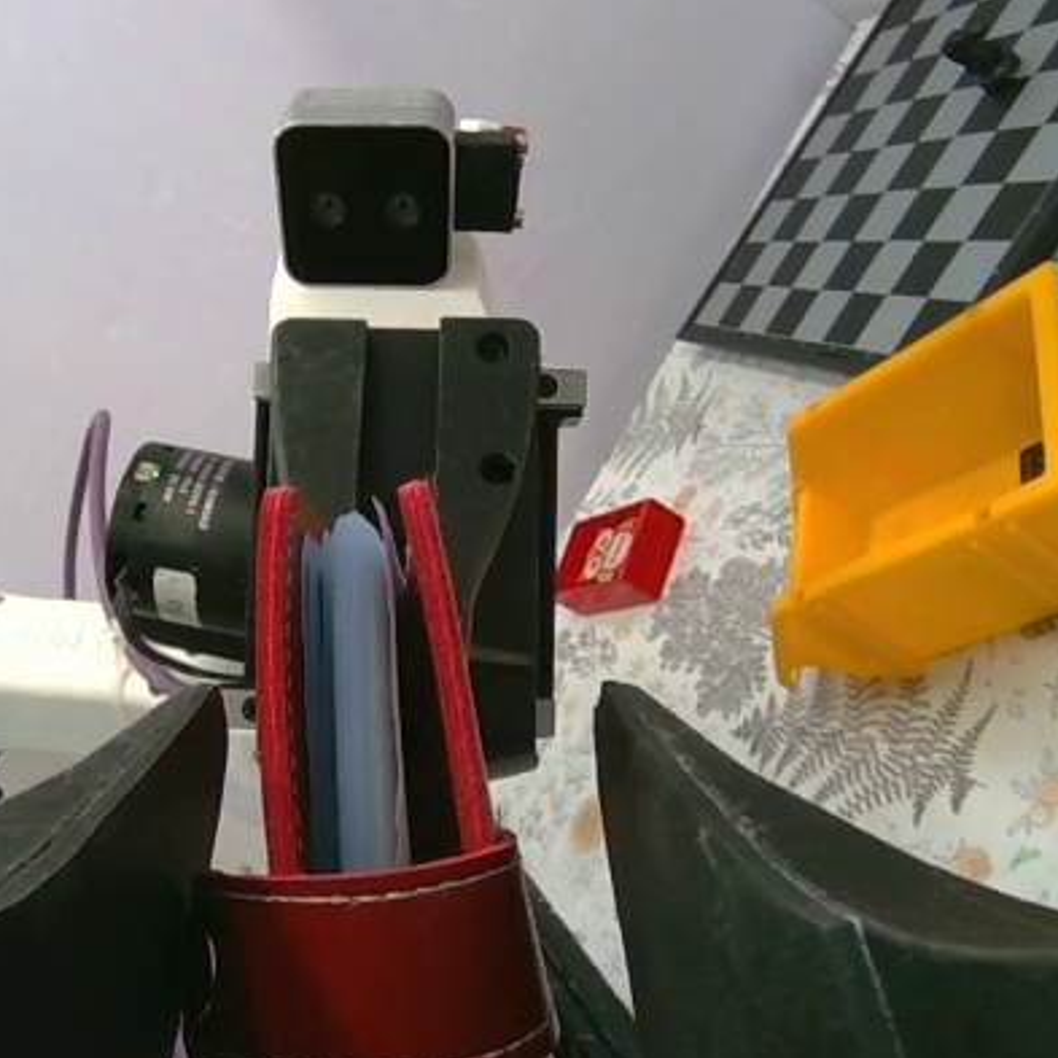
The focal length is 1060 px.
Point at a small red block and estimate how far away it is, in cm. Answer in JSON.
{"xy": [617, 558], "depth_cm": 73.8}
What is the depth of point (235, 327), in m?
0.83
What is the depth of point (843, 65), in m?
0.86
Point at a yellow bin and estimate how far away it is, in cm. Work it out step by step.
Pixel: (975, 477)
Edges: (905, 350), (994, 633)
Size in the image = √((994 − 905)² + (633 − 350)²) = 297 px
Real size ≈ 13.0 cm
Depth = focal length × real size / size in the image = 1060 × 13.0 / 297 = 46.4 cm
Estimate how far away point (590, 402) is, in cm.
91.4
